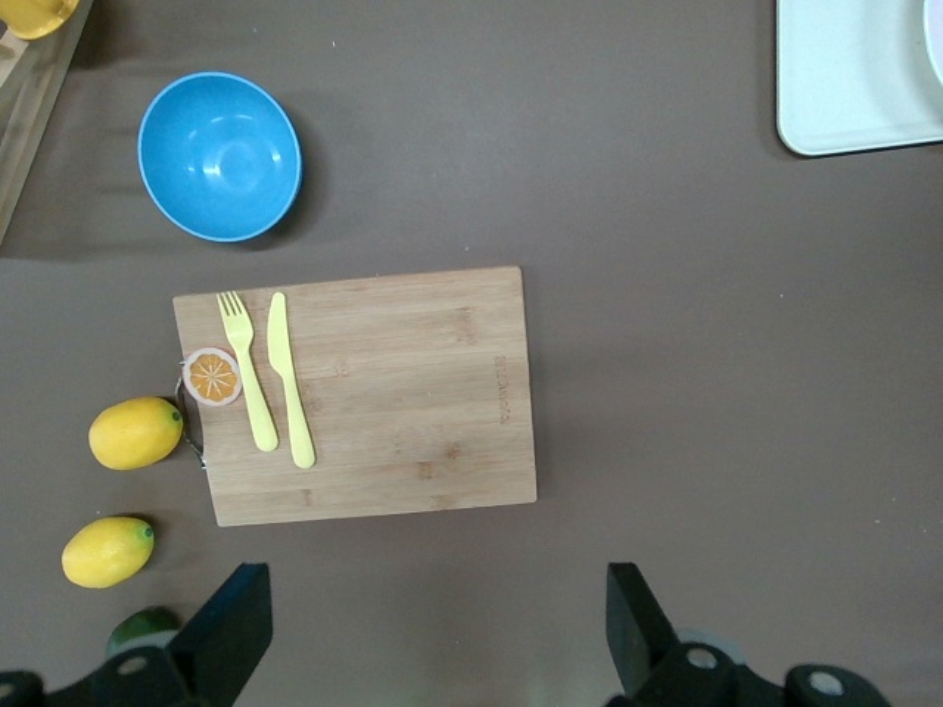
1. If a short strip of tape had to go all the way around its width, which is it more likely to reach around, the wooden cutting board @ (410, 361) or the orange @ (211, 371)?
the orange
2. If the left and right halves of the photo were swapped, would the orange @ (211, 371) end up in the left half?
no
3. Would placing the orange @ (211, 371) require more free space than placing the wooden cutting board @ (410, 361)?
no
